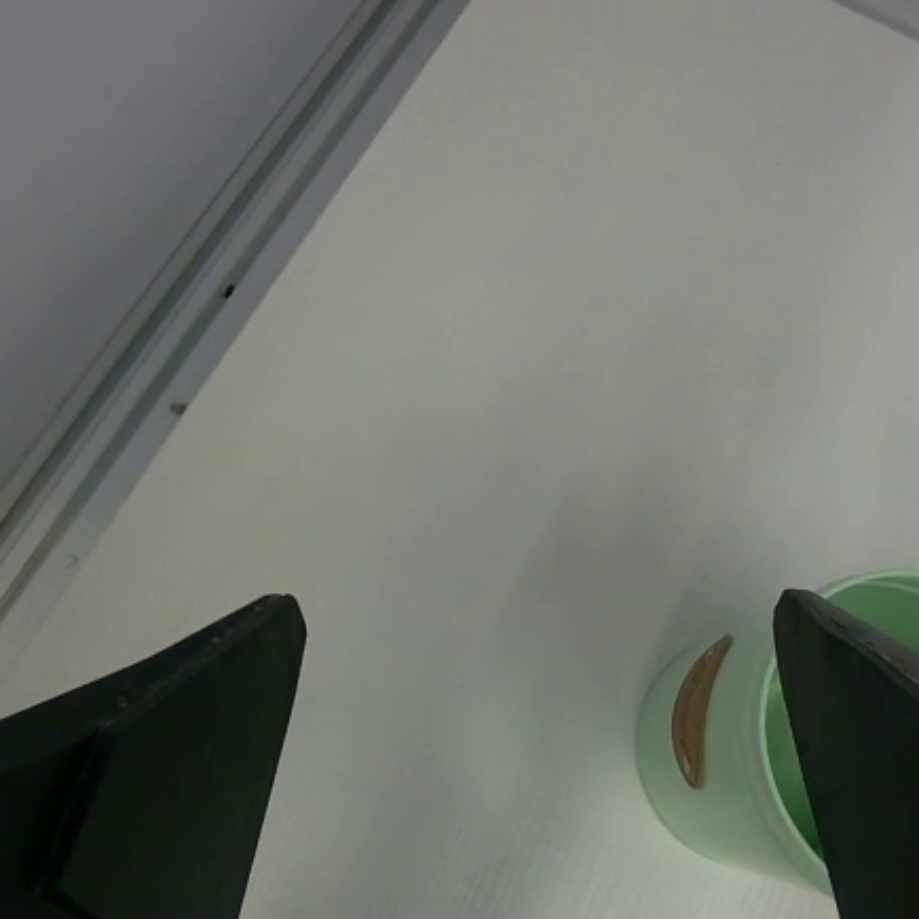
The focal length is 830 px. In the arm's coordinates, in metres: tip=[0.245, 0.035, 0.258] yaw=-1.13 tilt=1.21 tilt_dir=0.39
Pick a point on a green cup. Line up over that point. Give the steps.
Green cup: pixel (719, 770)
Where the gripper would land: (471, 723)
Offset right in the picture ≈ 0.077 m
Offset up in the picture ≈ -0.023 m
Picture right, in the arm's axes = (cos(yaw), sin(yaw)) = (cos(-1.13), sin(-1.13)) = (0.427, -0.904)
Picture up, in the arm's axes = (-sin(yaw), cos(yaw)) = (0.904, 0.427)
Move = offset right * picture right + offset up * picture up = 0.077 * (0.427, -0.904) + (-0.023) * (0.904, 0.427) = (0.012, -0.079) m
New position = tip + move = (0.245, 0.035) + (0.012, -0.079) = (0.257, -0.044) m
Distance to move = sqrt(0.012^2 + (-0.079)^2) = 0.080 m
Lined up to begin with (within 0.02 m)? 0.080 >= 0.02, so no
